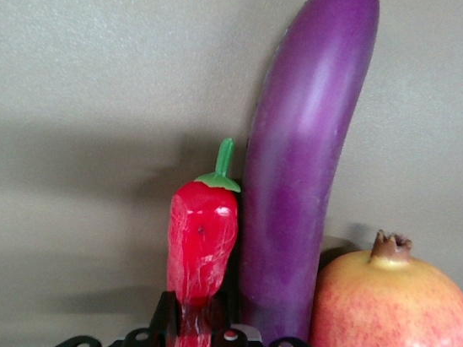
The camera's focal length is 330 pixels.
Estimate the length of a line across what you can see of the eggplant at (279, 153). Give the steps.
Actual span ≈ 3.8 cm
Endpoints: (248, 146), (335, 167)
Span in pixels = sqrt((335 - 248)^2 + (167 - 146)^2) = 89 px
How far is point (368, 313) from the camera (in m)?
0.143
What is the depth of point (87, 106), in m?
0.140
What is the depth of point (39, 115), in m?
0.136
